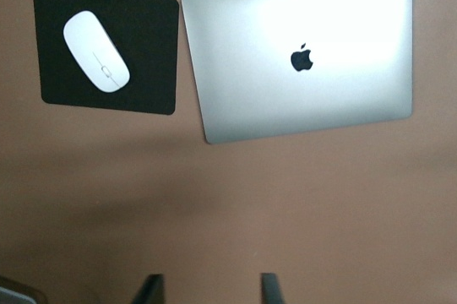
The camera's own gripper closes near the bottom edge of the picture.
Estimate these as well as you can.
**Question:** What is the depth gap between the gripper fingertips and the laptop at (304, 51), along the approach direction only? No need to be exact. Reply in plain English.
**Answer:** About 0.31m along the axis.

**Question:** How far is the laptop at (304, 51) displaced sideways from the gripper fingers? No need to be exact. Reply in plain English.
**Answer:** Maybe 0.11m to the right.

